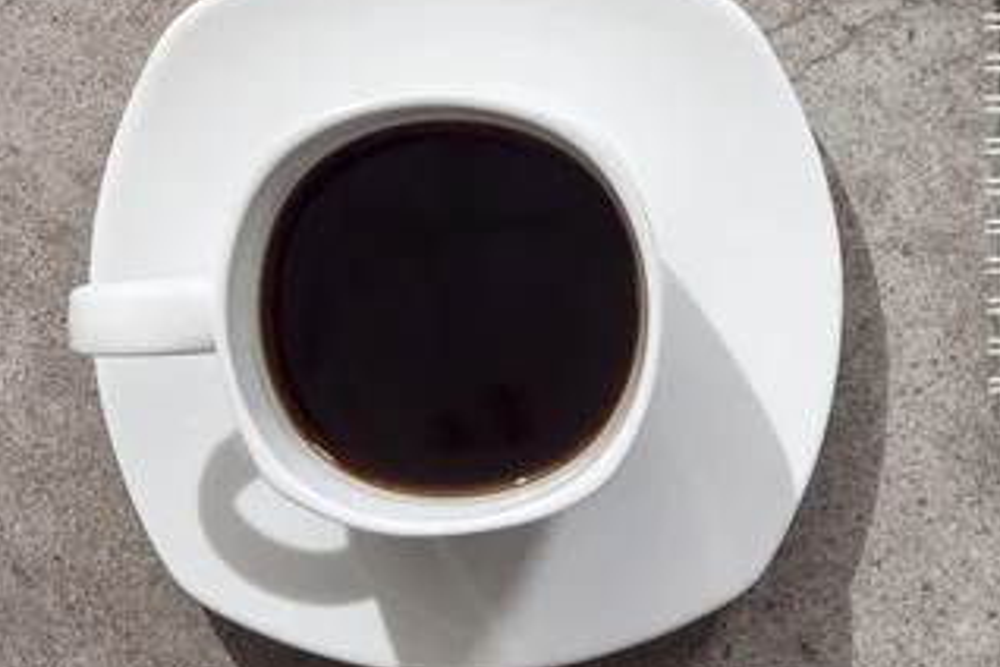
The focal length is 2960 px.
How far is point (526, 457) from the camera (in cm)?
63.7
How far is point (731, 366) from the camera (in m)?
0.656
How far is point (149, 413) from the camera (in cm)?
66.1
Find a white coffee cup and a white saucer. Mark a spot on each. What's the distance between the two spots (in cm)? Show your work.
White coffee cup: pixel (246, 366), depth: about 61.3 cm
White saucer: pixel (702, 231), depth: about 65.4 cm
Offset in the image plane: about 9.6 cm
Depth offset = 65.4 - 61.3 = 4.1 cm
Straight-line distance = sqrt(offset in the image plane^2 + depth offset^2) = sqrt(9.6^2 + 4.1^2) = 10.4 cm
